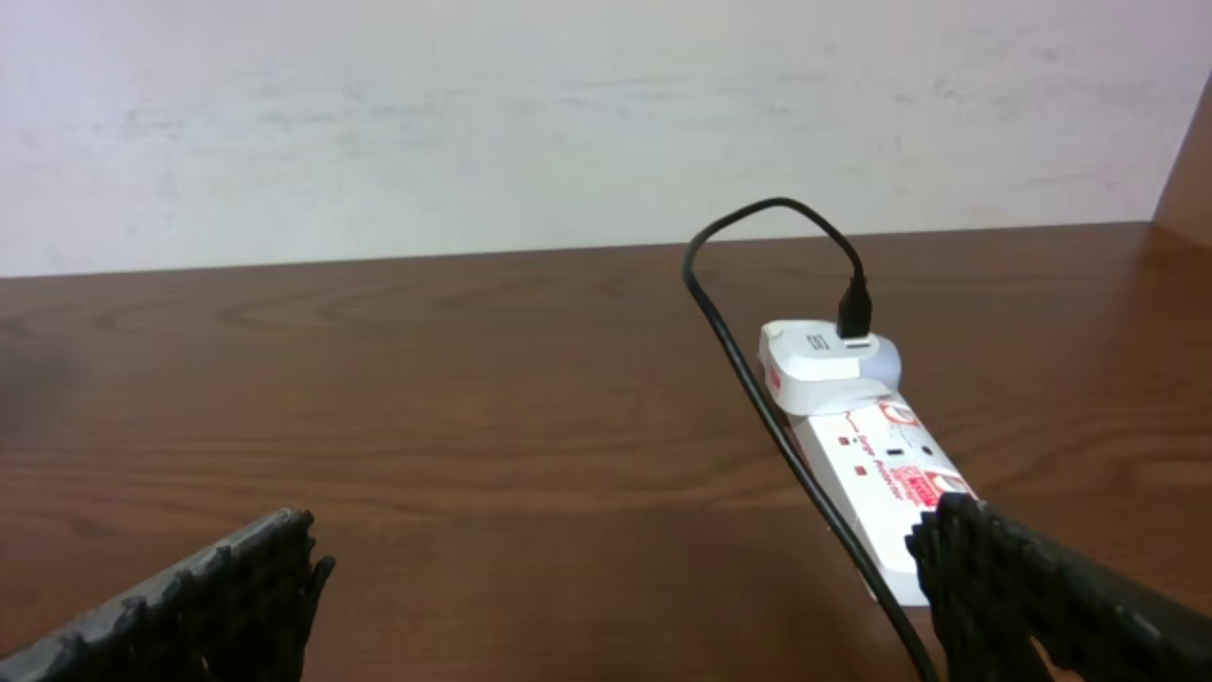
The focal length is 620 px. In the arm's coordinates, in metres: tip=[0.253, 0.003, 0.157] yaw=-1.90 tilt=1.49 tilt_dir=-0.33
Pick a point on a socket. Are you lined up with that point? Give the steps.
Socket: at (881, 465)
Where the gripper would land if lowered straight down: below the image
Gap right in the image ≈ 0.131 m
Gap up in the image ≈ 0.170 m
Image right, in the arm's axes = (cos(yaw), sin(yaw)) = (cos(-1.90), sin(-1.90)) = (-0.323, -0.946)
Image up, in the arm's axes = (-sin(yaw), cos(yaw)) = (0.946, -0.323)
Move = gap right × image right + gap up × image up = 0.131 × (-0.323, -0.946) + 0.170 × (0.946, -0.323) = (0.119, -0.179) m
New position = tip + move = (0.253, 0.003) + (0.119, -0.179) = (0.372, -0.176) m
Length of the move = √(0.119² + (-0.179)²) = 0.215 m
Lined up (within 0.02 m)? 0.215 ≥ 0.02, so no
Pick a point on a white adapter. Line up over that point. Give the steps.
White adapter: at (826, 360)
Where the gripper would land if lowered straight down: below the image
Gap right in the image ≈ 0.115 m
Gap up in the image ≈ 0.217 m
Image right, in the arm's axes = (cos(yaw), sin(yaw)) = (cos(-1.90), sin(-1.90)) = (-0.323, -0.946)
Image up, in the arm's axes = (-sin(yaw), cos(yaw)) = (0.946, -0.323)
Move = gap right × image right + gap up × image up = 0.115 × (-0.323, -0.946) + 0.217 × (0.946, -0.323) = (0.168, -0.179) m
New position = tip + move = (0.253, 0.003) + (0.168, -0.179) = (0.421, -0.176) m
Length of the move = √(0.168² + (-0.179)²) = 0.245 m
Lined up to begin with (within 0.02 m)? 0.245 ≥ 0.02, so no
